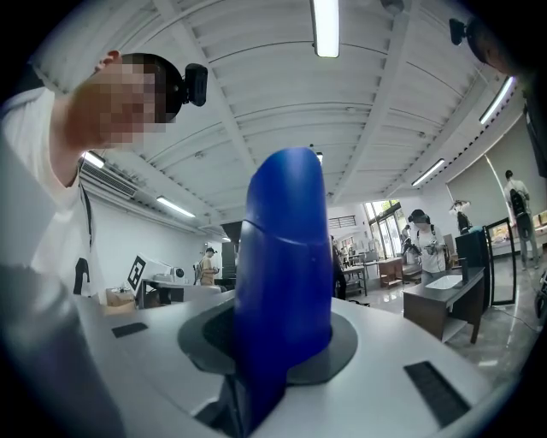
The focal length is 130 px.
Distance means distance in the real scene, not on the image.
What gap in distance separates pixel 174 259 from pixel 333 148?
516.0 cm

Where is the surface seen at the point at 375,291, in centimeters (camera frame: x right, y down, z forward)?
(291.1, 187.0, 273.8)

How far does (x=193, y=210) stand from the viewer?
131.67 inches

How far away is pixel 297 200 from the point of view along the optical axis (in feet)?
0.205

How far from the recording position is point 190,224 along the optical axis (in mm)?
3955

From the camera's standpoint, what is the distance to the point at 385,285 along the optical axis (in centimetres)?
276.1

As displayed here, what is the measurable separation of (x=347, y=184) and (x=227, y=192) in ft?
9.396

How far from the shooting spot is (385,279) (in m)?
2.786

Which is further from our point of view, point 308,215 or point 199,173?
point 199,173

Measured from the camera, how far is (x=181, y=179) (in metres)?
2.270

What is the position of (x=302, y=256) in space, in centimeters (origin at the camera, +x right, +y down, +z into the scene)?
(1.5, 1.5, 5.9)

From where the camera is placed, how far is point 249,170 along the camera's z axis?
220.3cm

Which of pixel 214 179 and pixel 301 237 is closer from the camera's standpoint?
pixel 301 237

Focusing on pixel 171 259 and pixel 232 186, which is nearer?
pixel 232 186

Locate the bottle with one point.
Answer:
(286, 281)

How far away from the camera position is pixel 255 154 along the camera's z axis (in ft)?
6.619

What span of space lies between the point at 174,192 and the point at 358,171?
4.219m

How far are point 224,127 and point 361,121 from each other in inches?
78.19
